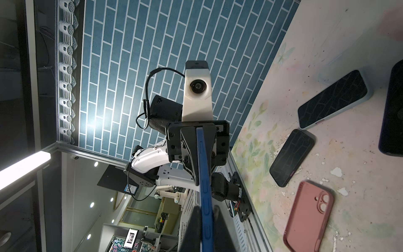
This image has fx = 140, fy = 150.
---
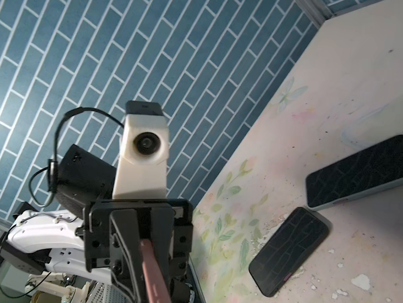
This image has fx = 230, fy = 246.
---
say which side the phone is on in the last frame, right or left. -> Right
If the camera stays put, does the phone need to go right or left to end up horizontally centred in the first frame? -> Left
